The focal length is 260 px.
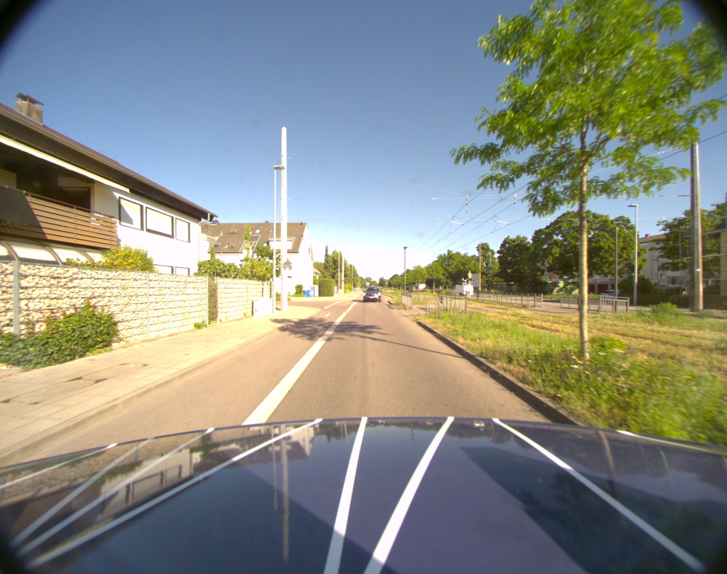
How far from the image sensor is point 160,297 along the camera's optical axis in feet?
23.8

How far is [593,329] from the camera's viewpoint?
8.58 m

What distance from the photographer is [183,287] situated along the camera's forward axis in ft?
26.7

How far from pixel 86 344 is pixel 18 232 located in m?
5.68

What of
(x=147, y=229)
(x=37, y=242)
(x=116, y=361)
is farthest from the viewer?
(x=147, y=229)

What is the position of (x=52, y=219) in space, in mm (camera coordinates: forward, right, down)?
(8200, -10038, -2271)

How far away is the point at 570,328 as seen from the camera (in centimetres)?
873

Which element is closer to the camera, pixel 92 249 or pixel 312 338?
pixel 312 338

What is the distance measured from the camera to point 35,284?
4.55 meters

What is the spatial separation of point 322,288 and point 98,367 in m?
33.0

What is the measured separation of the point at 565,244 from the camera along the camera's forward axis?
1379 inches

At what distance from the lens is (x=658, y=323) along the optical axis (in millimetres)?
10215

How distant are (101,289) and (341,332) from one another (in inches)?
255

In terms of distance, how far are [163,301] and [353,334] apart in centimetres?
578

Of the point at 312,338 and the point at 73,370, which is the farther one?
the point at 312,338

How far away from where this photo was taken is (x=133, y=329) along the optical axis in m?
6.44

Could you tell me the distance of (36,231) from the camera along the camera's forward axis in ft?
25.9

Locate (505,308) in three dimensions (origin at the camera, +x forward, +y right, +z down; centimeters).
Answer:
(1732, 952, 125)

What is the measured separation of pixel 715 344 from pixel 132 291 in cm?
1383

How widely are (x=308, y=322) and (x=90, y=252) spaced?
8765 mm

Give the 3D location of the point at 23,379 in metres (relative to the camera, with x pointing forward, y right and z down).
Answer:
(4.28, -5.72, 1.51)

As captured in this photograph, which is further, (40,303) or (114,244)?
(114,244)

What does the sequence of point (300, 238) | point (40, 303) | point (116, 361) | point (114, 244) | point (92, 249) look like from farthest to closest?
point (300, 238)
point (114, 244)
point (92, 249)
point (116, 361)
point (40, 303)
